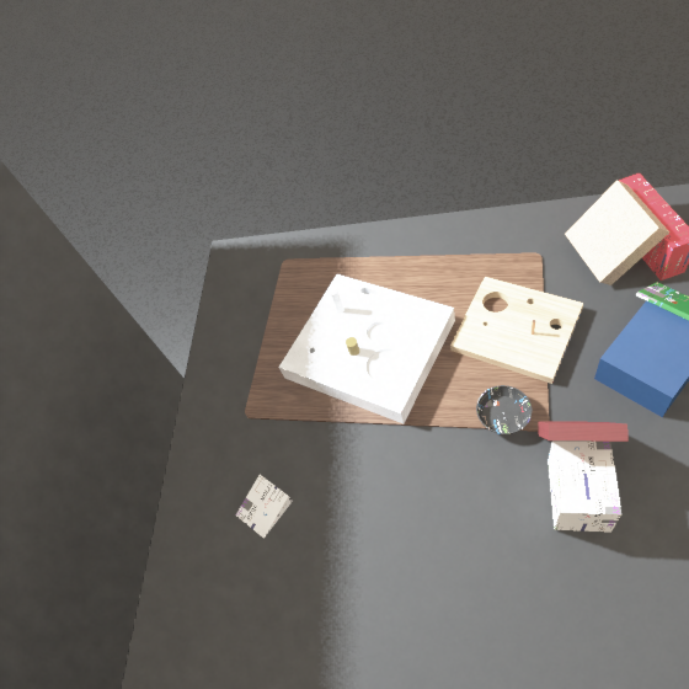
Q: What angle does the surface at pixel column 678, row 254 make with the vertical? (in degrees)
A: 0 degrees
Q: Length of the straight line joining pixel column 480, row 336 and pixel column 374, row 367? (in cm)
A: 14 cm
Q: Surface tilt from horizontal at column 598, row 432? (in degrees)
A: 27 degrees
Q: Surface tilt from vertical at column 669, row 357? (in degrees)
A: 90 degrees
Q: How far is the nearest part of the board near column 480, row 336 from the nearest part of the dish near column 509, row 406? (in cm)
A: 3 cm
